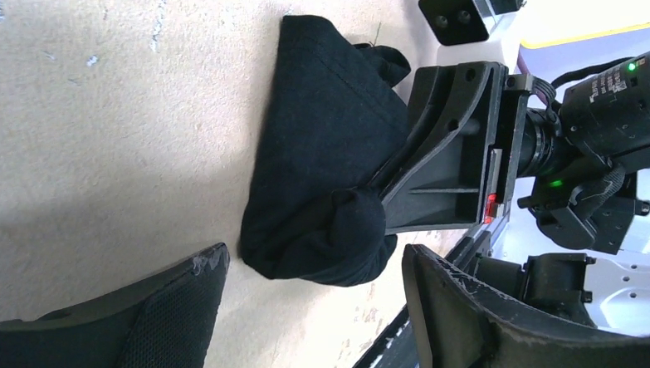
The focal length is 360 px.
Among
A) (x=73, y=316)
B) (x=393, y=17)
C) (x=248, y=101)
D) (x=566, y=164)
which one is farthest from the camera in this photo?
(x=566, y=164)

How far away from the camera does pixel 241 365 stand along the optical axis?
0.169m

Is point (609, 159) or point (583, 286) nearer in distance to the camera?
point (609, 159)

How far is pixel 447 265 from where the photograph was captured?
119mm

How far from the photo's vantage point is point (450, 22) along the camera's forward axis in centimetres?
23.7

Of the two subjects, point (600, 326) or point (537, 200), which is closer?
point (537, 200)

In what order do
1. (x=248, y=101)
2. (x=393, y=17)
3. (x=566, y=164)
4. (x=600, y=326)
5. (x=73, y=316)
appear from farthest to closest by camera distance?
(x=600, y=326) > (x=566, y=164) > (x=393, y=17) > (x=248, y=101) > (x=73, y=316)

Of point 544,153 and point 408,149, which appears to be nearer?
point 408,149

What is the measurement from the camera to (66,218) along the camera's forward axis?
0.345ft

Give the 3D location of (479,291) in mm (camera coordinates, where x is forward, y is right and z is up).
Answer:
(94, 42, -29)

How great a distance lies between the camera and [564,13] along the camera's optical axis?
44.9 centimetres

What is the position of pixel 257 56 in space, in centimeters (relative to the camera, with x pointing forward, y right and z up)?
(15.4, -2.9, 5.4)

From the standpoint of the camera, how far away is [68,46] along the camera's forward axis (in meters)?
0.101

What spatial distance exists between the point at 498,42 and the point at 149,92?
0.208m

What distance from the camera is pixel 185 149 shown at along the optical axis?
0.435ft

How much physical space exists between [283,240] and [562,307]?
376mm

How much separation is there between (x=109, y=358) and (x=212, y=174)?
0.081 metres

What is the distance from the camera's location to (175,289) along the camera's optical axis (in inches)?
4.01

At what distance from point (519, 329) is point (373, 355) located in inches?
10.11

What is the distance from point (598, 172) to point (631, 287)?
0.586 feet

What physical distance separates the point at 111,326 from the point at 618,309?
0.456 metres

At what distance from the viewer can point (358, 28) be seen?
0.696 feet

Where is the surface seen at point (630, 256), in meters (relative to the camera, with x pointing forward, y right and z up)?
(0.359, 0.324, -0.076)
